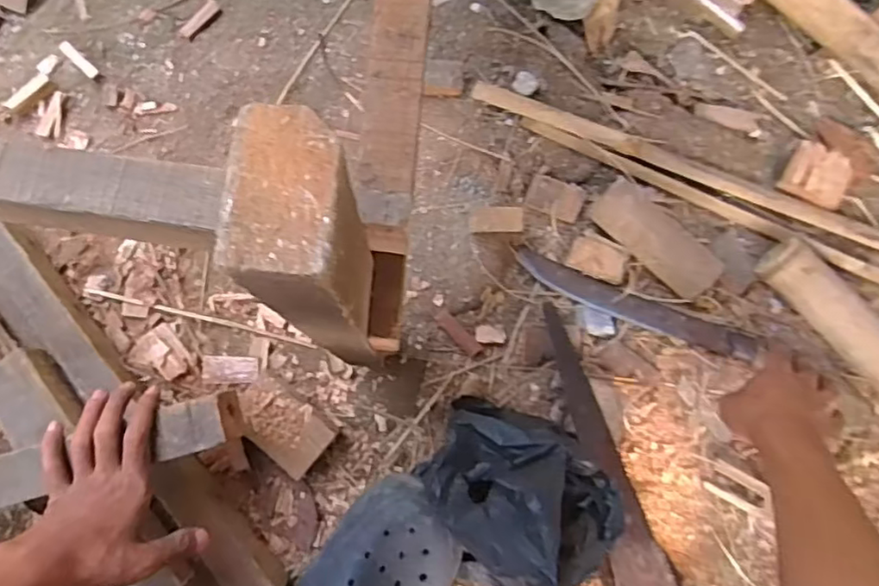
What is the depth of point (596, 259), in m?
0.661
